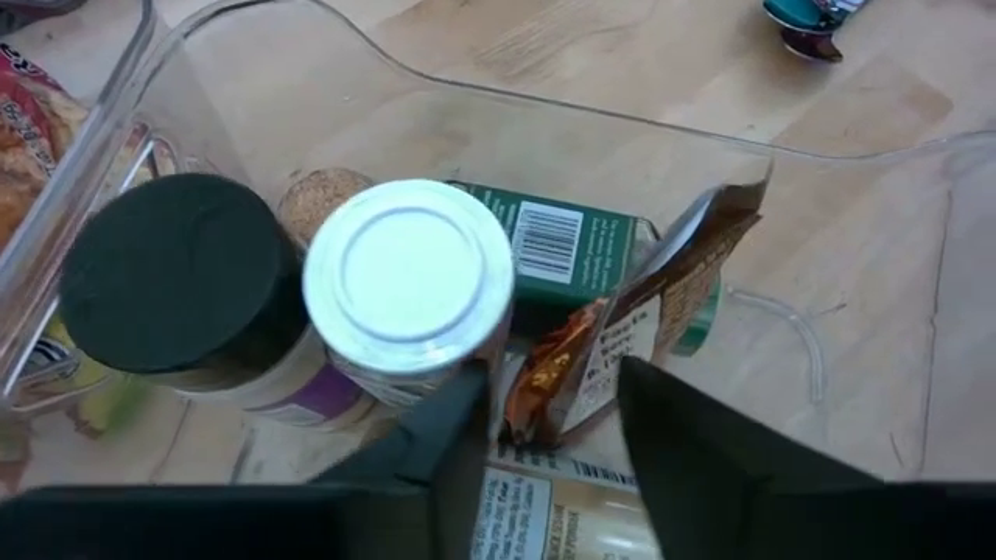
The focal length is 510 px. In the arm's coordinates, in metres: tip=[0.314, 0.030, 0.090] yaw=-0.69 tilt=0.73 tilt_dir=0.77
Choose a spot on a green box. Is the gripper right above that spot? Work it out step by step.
Green box: pixel (568, 252)
Going straight down, the gripper lands at: (529, 394)
Error right in the picture ≈ 0.019 m
Error up in the picture ≈ 0.056 m
Picture right, in the arm's axes = (cos(yaw), sin(yaw)) = (cos(-0.69), sin(-0.69)) = (0.771, -0.637)
Picture up, in the arm's axes = (-sin(yaw), cos(yaw)) = (0.637, 0.771)
Move = error right × picture right + error up × picture up = 0.019 × (0.771, -0.637) + 0.056 × (0.637, 0.771) = (0.050, 0.031) m
Goal = tip + move = (0.314, 0.030) + (0.050, 0.031) = (0.364, 0.061) m
Length of the move = √(0.050² + 0.031²) = 0.059 m
Lined up (within 0.02 m)? 0.059 ≥ 0.02, so no
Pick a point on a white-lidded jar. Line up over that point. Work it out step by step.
White-lidded jar: pixel (408, 277)
Going straight down, the gripper lands at: (529, 394)
Error right in the picture ≈ -0.032 m
Error up in the picture ≈ 0.019 m
Picture right, in the arm's axes = (cos(yaw), sin(yaw)) = (cos(-0.69), sin(-0.69)) = (0.771, -0.637)
Picture up, in the arm's axes = (-sin(yaw), cos(yaw)) = (0.637, 0.771)
Move = error right × picture right + error up × picture up = -0.032 × (0.771, -0.637) + 0.019 × (0.637, 0.771) = (-0.013, 0.035) m
Goal = tip + move = (0.314, 0.030) + (-0.013, 0.035) = (0.301, 0.065) m
Length of the move = √((-0.013)² + 0.035²) = 0.037 m
Already lined up (within 0.02 m)? 0.037 ≥ 0.02, so no
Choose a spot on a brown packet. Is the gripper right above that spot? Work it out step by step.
Brown packet: pixel (621, 341)
Going straight down, the gripper lands at: (529, 394)
Error right in the picture ≈ 0.021 m
Error up in the picture ≈ 0.011 m
Picture right, in the arm's axes = (cos(yaw), sin(yaw)) = (cos(-0.69), sin(-0.69)) = (0.771, -0.637)
Picture up, in the arm's axes = (-sin(yaw), cos(yaw)) = (0.637, 0.771)
Move = error right × picture right + error up × picture up = 0.021 × (0.771, -0.637) + 0.011 × (0.637, 0.771) = (0.023, -0.005) m
Goal = tip + move = (0.314, 0.030) + (0.023, -0.005) = (0.337, 0.025) m
Length of the move = √(0.023² + (-0.005)²) = 0.024 m
Lined up (within 0.02 m)? 0.024 ≥ 0.02, so no
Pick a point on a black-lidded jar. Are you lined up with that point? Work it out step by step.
Black-lidded jar: pixel (184, 277)
Going straight down, the gripper lands at: (529, 394)
Error right in the picture ≈ -0.077 m
Error up in the picture ≈ 0.018 m
Picture right, in the arm's axes = (cos(yaw), sin(yaw)) = (cos(-0.69), sin(-0.69)) = (0.771, -0.637)
Picture up, in the arm's axes = (-sin(yaw), cos(yaw)) = (0.637, 0.771)
Move = error right × picture right + error up × picture up = -0.077 × (0.771, -0.637) + 0.018 × (0.637, 0.771) = (-0.048, 0.063) m
Goal = tip + move = (0.314, 0.030) + (-0.048, 0.063) = (0.266, 0.093) m
Length of the move = √((-0.048)² + 0.063²) = 0.079 m
Lined up (within 0.02 m)? 0.079 ≥ 0.02, so no
